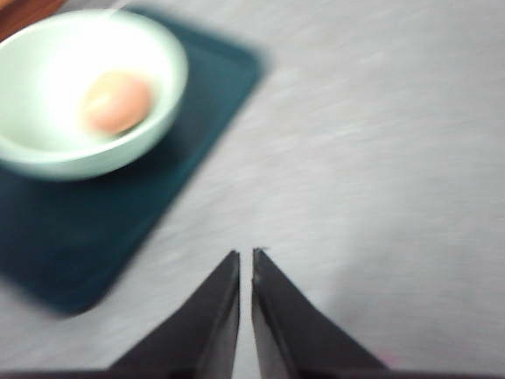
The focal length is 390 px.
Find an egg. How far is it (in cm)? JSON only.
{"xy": [118, 99], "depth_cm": 27.8}
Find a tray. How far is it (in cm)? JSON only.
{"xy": [61, 239], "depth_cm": 26.0}
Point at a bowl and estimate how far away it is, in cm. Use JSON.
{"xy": [21, 94], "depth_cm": 28.3}
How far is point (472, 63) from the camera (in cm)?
39.0
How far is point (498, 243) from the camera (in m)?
0.284
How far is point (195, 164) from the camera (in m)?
0.297
